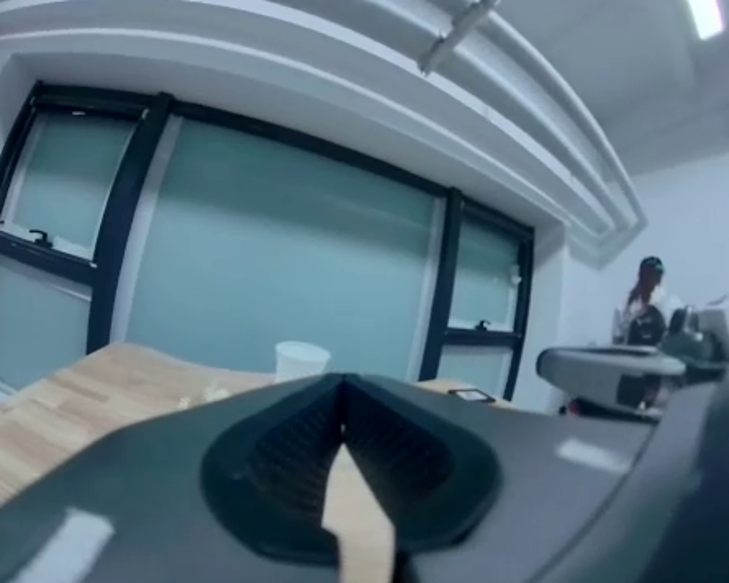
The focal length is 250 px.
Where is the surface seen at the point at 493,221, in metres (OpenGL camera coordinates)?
(0.926, 0.471, -1.629)

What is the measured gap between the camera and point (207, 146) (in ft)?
3.07

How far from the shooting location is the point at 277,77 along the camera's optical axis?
72.8 cm

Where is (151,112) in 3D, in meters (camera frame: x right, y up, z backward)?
(-0.974, 0.807, -0.710)

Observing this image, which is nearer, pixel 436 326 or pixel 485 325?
pixel 436 326

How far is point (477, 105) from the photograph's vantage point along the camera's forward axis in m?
1.00

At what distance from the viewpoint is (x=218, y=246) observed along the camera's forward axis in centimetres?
100.8

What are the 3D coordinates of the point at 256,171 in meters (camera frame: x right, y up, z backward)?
(-0.527, 0.587, -1.050)

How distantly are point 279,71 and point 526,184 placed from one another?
5.067 ft

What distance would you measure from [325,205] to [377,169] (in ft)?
1.21

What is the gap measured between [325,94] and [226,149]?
1.845 ft

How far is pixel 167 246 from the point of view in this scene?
909mm

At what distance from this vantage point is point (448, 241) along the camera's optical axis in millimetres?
1441

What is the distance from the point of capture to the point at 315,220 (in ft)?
3.91

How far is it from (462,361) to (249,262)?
148.2 centimetres

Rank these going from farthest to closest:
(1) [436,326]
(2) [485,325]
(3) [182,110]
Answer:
(2) [485,325] > (1) [436,326] > (3) [182,110]

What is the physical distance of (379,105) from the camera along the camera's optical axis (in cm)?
92.2

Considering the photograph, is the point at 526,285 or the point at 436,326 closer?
the point at 436,326

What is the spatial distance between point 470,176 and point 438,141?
0.31 m

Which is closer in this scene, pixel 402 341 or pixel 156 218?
pixel 156 218

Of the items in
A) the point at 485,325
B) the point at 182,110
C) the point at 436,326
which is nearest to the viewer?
the point at 182,110

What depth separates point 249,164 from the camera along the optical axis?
103.3 centimetres

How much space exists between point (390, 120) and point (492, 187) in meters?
0.76
